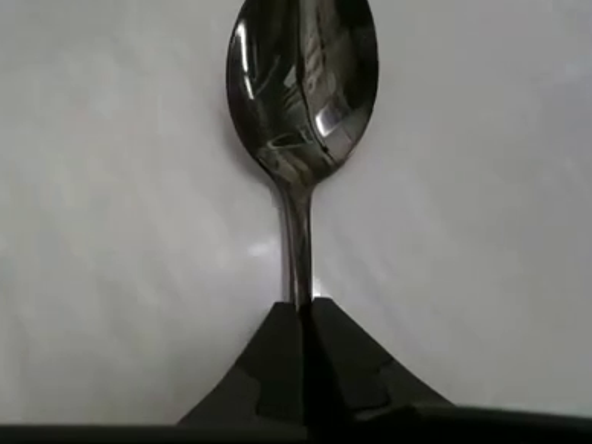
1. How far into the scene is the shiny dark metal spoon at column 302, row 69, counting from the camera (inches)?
Approximately 4.3 in.
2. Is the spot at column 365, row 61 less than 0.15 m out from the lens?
Yes.
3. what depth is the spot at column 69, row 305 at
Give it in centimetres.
Estimated at 10.4 cm.
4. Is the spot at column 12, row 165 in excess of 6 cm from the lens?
Yes.
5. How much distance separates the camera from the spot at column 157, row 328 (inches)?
Looks like 4.2 in.
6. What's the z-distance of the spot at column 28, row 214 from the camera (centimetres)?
That's 10.9 cm.
